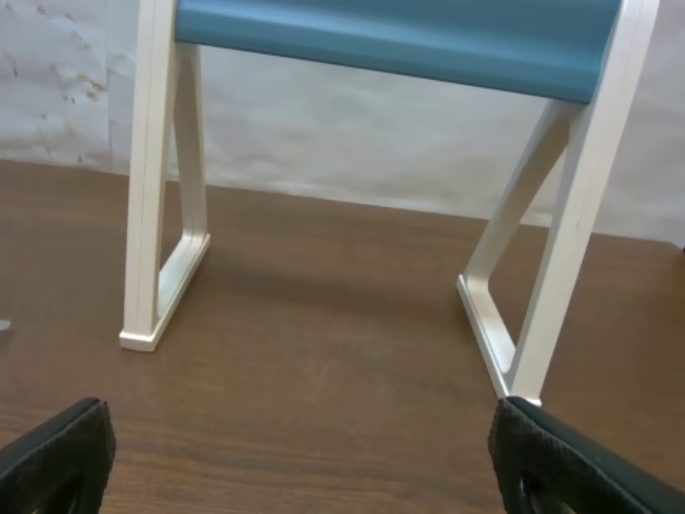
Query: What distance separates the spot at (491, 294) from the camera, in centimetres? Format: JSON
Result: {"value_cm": 49.4}
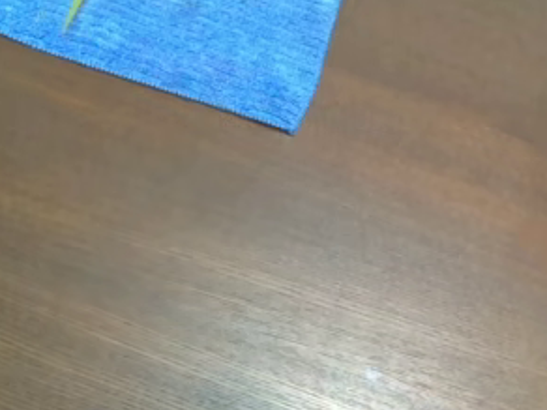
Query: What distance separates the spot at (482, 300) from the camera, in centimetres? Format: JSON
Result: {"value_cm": 39.0}
